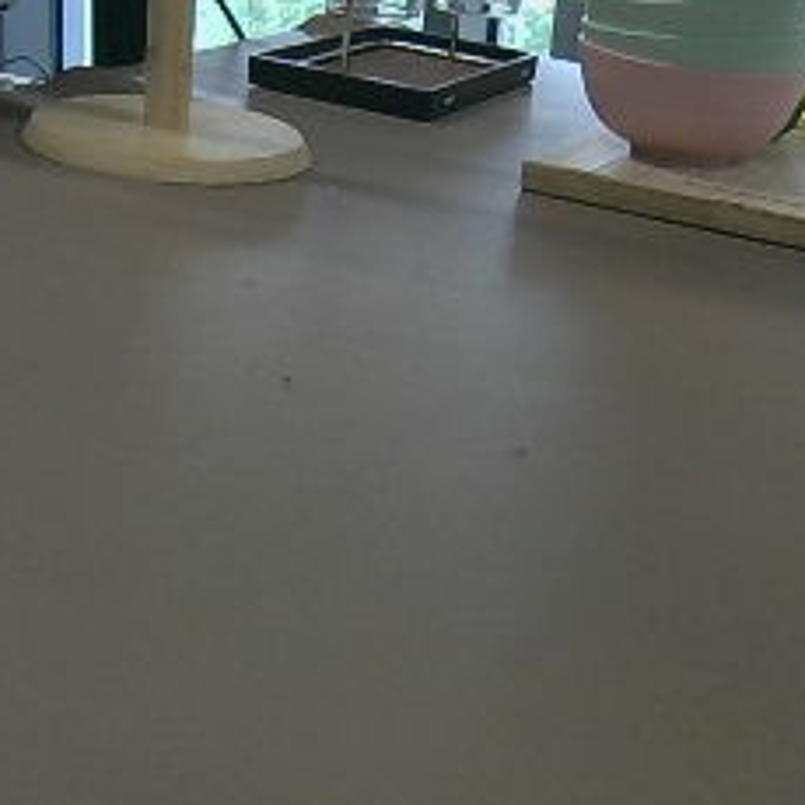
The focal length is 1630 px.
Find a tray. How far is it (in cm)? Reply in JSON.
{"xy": [411, 75], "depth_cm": 108.1}
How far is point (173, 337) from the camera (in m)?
0.608
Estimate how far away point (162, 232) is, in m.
0.729
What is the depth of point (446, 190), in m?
0.858
